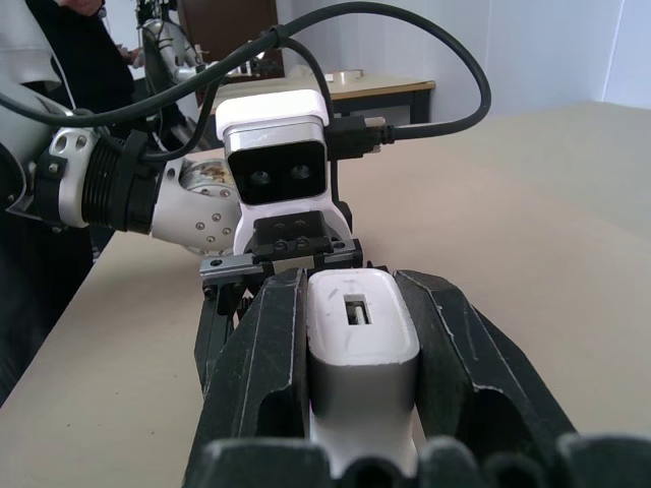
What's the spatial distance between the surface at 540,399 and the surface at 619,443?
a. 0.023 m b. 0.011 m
b
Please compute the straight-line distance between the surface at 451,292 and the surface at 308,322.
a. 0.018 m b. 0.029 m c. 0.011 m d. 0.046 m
b
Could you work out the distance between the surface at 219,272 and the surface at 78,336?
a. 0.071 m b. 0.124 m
b
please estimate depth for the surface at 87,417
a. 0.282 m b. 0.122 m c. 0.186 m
c
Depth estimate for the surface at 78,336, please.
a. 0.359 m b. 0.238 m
b
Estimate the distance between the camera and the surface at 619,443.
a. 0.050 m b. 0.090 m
a
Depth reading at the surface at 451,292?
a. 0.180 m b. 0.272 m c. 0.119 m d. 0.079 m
d
